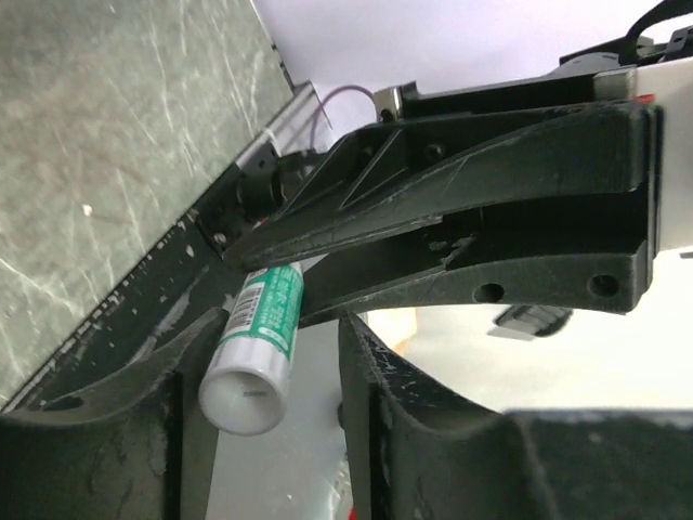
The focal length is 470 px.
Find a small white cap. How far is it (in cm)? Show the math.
Location: (245, 381)
Endpoints: (239, 435), (249, 337)
Size in pixels = √((249 - 239)² + (435 - 337)²) = 99 px
Real size ≈ 2.2 cm
Depth = focal length × real size / size in pixels = 470 × 2.2 / 99 = 10.4 cm
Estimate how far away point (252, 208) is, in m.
0.605
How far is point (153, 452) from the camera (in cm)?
7.1
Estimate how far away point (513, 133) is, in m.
0.132
